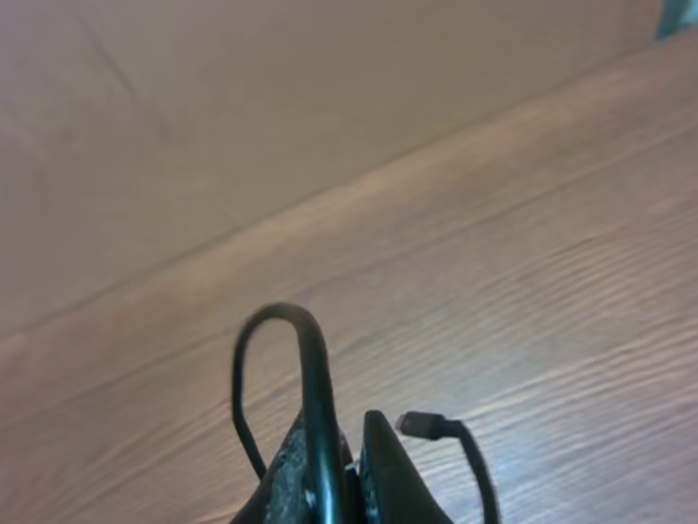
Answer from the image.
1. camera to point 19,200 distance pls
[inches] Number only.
23.2
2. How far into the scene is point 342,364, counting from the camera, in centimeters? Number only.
52.7
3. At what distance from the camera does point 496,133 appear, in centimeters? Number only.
65.1
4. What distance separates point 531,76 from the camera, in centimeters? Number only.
65.3
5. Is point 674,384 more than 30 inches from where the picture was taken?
no
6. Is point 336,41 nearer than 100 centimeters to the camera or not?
yes
